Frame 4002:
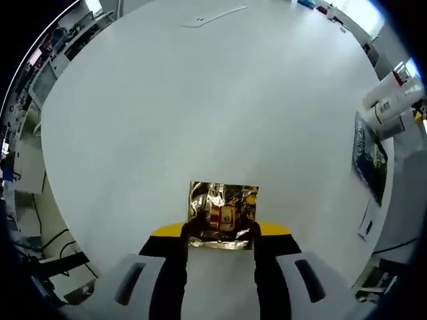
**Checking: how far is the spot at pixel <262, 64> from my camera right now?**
~16.0 cm

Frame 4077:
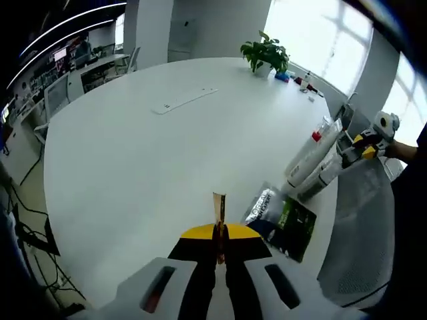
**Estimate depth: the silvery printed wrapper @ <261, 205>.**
~25.0 cm

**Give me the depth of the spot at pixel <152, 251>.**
~17.2 cm

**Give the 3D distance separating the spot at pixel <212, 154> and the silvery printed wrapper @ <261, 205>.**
~15.3 cm

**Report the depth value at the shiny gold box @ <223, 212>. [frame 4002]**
~11.1 cm

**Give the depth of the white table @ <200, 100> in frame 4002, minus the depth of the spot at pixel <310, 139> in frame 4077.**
-8.3 cm

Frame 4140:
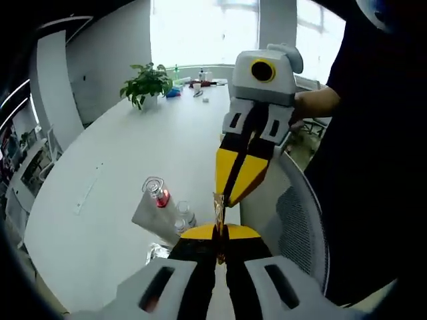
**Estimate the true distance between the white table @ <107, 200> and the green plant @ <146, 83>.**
~76.5 cm

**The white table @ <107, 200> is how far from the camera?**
~36.5 cm

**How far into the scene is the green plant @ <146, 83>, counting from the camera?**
~75.6 cm

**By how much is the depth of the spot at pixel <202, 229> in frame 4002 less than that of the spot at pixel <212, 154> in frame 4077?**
20.9 cm

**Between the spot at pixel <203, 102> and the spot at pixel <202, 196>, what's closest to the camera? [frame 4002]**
the spot at pixel <202, 196>

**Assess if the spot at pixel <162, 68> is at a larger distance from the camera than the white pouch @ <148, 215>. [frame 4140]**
yes

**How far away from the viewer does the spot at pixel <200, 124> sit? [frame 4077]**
~38.3 cm

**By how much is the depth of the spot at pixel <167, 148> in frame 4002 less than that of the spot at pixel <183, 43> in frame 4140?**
153.6 cm

